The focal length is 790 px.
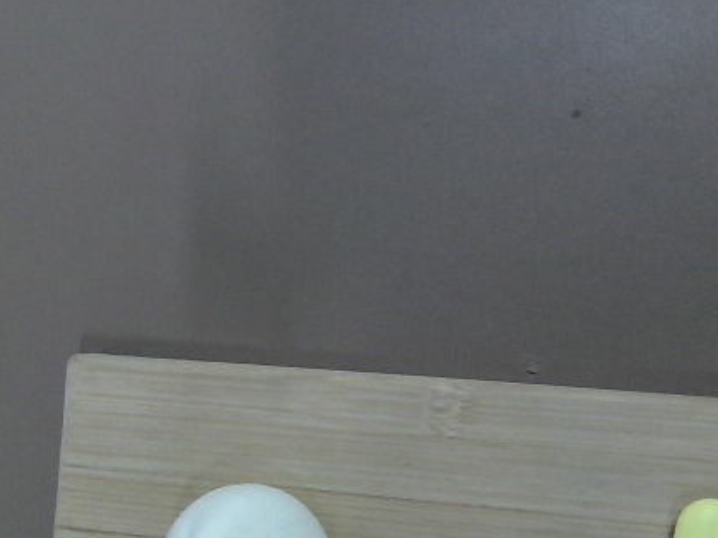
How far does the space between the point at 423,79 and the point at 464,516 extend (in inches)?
6.33

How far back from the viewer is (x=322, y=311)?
11.85 inches

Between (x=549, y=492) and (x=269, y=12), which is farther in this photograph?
(x=269, y=12)

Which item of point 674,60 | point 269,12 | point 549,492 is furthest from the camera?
point 269,12

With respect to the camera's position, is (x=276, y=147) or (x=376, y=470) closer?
(x=376, y=470)

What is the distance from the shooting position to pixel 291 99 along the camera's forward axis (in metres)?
0.310

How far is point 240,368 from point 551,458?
11.5 centimetres

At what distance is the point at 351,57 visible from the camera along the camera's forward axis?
307 millimetres

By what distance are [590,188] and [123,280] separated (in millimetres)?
183

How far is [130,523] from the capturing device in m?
0.289

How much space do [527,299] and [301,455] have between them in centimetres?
9.9

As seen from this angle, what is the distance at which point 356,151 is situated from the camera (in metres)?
0.304

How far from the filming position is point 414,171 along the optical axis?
0.981ft

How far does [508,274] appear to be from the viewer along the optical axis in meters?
0.289

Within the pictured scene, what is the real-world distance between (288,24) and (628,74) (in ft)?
0.426

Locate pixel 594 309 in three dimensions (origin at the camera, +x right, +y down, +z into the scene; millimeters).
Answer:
(85, 15, 282)

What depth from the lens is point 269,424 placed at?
0.283 meters

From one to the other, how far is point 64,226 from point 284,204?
9.1cm

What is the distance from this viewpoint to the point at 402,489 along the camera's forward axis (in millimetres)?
272

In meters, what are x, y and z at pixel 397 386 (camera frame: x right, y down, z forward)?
(0.014, 0.042, 0.276)

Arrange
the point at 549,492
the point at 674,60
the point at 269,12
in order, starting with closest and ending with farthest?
the point at 549,492 → the point at 674,60 → the point at 269,12

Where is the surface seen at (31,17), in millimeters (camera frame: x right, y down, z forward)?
(-133, -102, 333)
